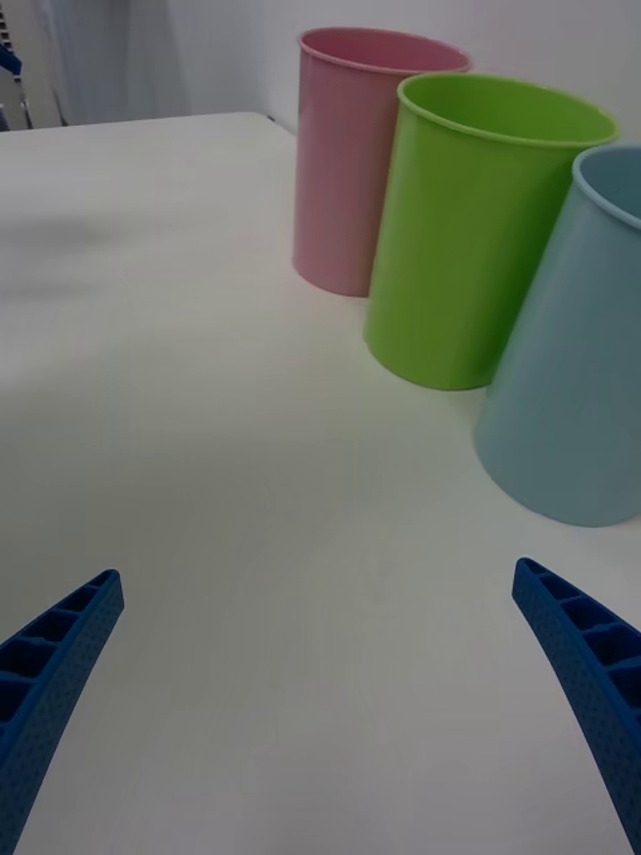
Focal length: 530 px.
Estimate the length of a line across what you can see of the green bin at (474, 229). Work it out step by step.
Actual size: about 26.4 cm
Edges: (468, 388), (512, 79)
Size in pixels = sqrt((512 - 468)^2 + (388 - 79)^2) = 312 px
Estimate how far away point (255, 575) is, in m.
0.348
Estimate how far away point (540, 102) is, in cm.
43.5
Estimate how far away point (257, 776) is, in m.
0.270
